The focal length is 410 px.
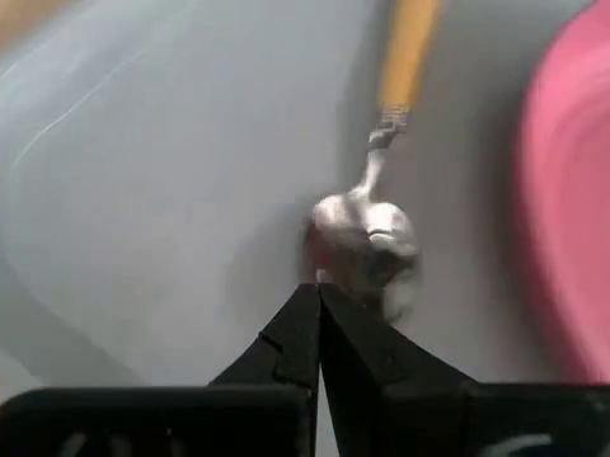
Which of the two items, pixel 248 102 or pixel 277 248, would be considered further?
pixel 248 102

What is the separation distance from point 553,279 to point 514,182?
37 mm

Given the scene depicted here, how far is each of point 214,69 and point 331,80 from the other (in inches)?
2.02

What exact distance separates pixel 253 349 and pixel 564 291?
102 mm

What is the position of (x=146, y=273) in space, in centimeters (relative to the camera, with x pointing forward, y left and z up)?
(13.6, 5.4, -1.5)

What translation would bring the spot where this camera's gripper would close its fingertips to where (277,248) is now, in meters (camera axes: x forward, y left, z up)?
(0.040, 0.014, 0.012)

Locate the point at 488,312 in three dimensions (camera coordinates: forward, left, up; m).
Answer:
(0.157, -0.068, -0.031)

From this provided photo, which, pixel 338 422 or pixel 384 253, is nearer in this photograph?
pixel 338 422

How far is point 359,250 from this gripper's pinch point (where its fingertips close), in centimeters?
4.3

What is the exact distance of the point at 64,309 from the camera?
0.126 m

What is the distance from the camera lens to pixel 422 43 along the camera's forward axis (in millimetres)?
199

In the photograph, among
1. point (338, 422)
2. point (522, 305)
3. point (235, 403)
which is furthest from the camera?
point (522, 305)

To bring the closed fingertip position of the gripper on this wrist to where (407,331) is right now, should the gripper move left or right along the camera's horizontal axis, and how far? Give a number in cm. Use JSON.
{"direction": "right", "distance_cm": 3.2}

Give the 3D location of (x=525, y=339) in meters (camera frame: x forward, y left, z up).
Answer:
(0.155, -0.080, -0.041)

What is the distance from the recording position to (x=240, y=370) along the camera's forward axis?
61mm

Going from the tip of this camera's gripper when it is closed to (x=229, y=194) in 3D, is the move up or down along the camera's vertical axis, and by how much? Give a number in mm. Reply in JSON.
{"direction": "up", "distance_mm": 32}

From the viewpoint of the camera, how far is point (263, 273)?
145mm

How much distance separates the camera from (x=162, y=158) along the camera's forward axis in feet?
0.503

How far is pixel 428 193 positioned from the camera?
17.2 centimetres

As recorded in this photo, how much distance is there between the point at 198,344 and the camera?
131 millimetres

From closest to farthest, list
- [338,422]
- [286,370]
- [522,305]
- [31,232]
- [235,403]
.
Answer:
[235,403] → [286,370] → [338,422] → [31,232] → [522,305]

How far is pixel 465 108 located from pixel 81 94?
0.539ft

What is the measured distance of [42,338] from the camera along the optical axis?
12.0cm

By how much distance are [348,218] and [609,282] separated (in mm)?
104

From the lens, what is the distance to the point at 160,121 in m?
0.159

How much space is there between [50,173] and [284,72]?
0.103 metres
